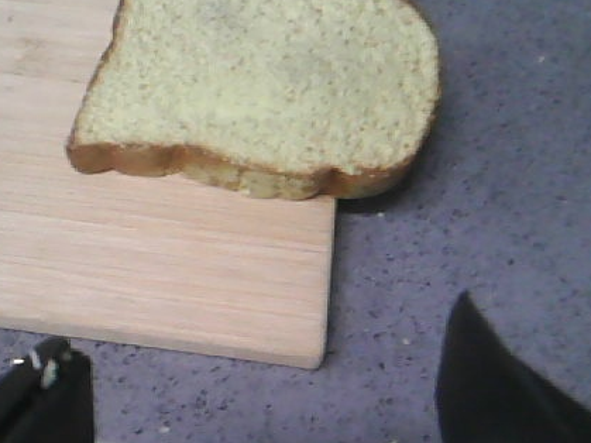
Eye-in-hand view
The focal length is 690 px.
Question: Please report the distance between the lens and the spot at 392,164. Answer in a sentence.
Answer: The distance between the lens and the spot at 392,164 is 0.268 m.

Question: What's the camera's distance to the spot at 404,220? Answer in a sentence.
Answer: The distance between the camera and the spot at 404,220 comes out to 0.295 m.

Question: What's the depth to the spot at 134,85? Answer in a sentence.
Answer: The image puts the spot at 134,85 at a depth of 0.279 m.

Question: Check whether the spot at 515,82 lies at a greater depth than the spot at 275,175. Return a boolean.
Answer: true

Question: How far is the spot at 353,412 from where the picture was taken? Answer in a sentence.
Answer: The distance between the camera and the spot at 353,412 comes out to 0.255 m.

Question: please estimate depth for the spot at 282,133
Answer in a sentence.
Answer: From the lens, the spot at 282,133 is about 0.271 m away.

